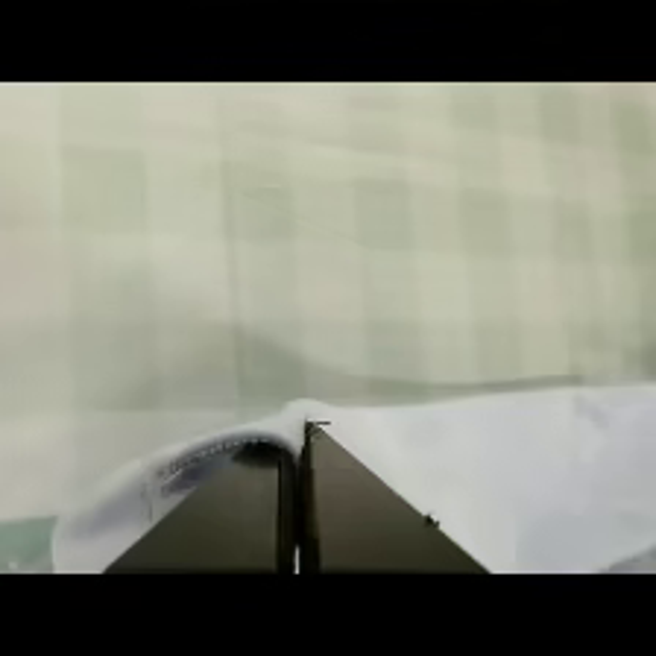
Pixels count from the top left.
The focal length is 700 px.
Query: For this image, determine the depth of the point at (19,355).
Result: 301 millimetres, roughly.
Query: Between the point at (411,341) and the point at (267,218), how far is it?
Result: About 108 millimetres, straight-line.
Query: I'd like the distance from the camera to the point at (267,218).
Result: I'd estimate 368 millimetres.
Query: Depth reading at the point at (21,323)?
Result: About 303 millimetres from the camera.
